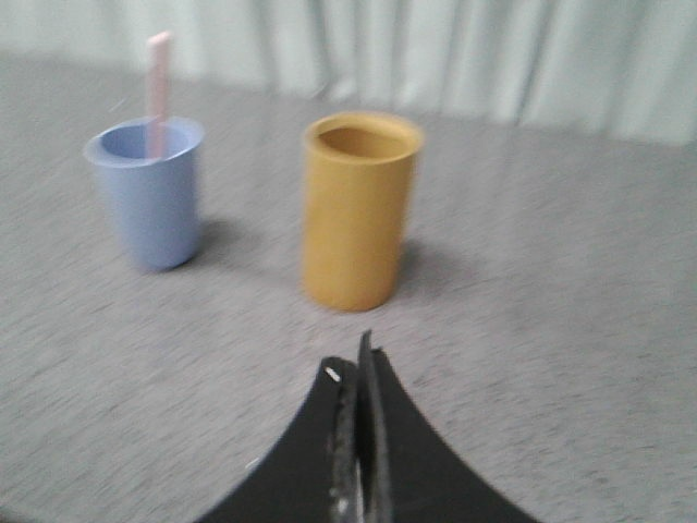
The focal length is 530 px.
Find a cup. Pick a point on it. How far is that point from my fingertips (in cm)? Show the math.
Where the fingertips would meet: at (358, 396), depth ≈ 11.7 cm
Cup: at (364, 233), depth ≈ 38.1 cm
Forward = object depth - fingertip depth = 38.1 - 11.7 = 26.4 cm
Right of the fingertips ≈ 1.1 cm
Down from the fingertips ≈ -4.3 cm
Total distance = √(forward² + right² + down²) = √(26.4² + 1.1² + (-4.3)²) = 26.8 cm
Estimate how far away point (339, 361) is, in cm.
11.1
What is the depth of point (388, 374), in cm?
10.3
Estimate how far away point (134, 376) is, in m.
0.36
